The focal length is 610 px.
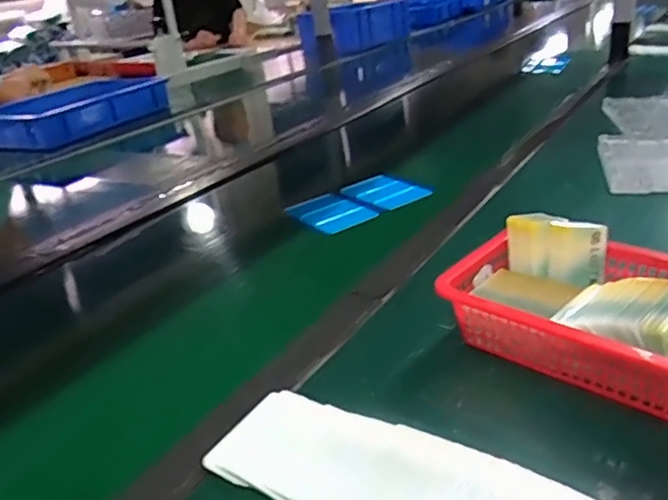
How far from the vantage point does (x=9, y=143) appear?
148.0cm

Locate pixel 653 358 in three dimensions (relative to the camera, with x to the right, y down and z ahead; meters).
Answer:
(0.208, 0.071, 0.388)

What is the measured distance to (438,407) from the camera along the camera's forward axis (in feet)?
1.485

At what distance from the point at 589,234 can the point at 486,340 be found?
131mm

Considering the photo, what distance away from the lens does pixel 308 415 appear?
466 mm

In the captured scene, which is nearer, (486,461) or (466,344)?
(486,461)

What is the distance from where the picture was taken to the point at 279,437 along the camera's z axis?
18.35 inches

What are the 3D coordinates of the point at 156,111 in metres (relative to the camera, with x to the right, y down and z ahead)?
(-0.491, -0.384, 1.711)

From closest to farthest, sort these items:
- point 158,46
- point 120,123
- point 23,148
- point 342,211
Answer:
1. point 342,211
2. point 23,148
3. point 120,123
4. point 158,46

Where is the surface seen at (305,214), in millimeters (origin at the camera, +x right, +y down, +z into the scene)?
(-39, -49, 847)

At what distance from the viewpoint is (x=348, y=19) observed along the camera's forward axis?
2.515m

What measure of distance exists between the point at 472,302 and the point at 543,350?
0.068m

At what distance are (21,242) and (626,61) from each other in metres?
2.060

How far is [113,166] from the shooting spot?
4.866ft

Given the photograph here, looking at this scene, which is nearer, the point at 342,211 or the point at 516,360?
the point at 516,360

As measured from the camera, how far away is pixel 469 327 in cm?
51.0

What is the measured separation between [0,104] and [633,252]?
1.804 metres

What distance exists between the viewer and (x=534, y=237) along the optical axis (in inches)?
21.59

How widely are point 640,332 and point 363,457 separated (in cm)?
21.2

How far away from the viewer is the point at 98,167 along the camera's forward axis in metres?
1.452

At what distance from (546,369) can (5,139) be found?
56.15 inches

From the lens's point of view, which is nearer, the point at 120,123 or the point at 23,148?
the point at 23,148

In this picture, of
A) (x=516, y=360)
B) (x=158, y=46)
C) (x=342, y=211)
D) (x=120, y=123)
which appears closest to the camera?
(x=516, y=360)
